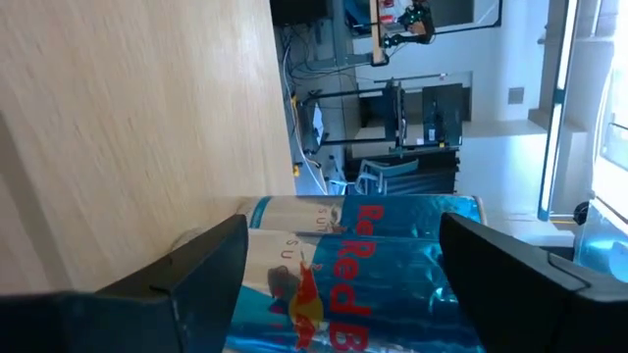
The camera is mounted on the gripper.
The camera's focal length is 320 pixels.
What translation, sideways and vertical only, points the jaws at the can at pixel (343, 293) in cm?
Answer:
Right by 0.1 cm / down by 2.6 cm.
